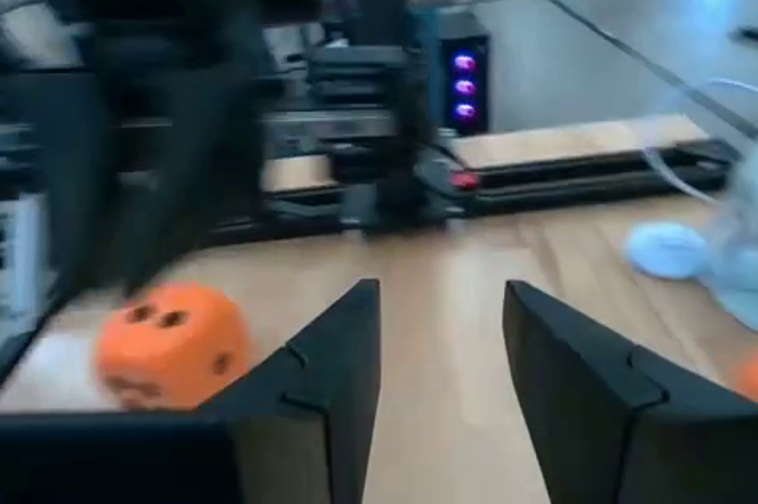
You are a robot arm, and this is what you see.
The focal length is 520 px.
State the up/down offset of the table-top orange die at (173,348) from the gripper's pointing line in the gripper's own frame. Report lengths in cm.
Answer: 14.6 down
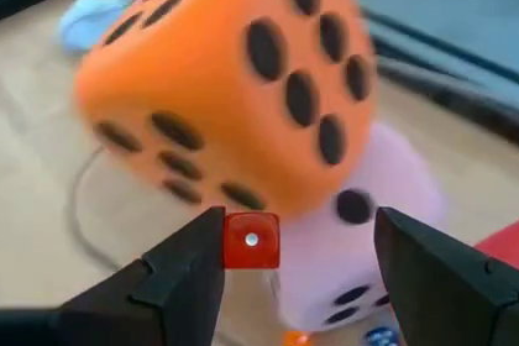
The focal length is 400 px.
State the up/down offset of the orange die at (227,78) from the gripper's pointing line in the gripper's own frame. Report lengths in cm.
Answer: 3.8 up
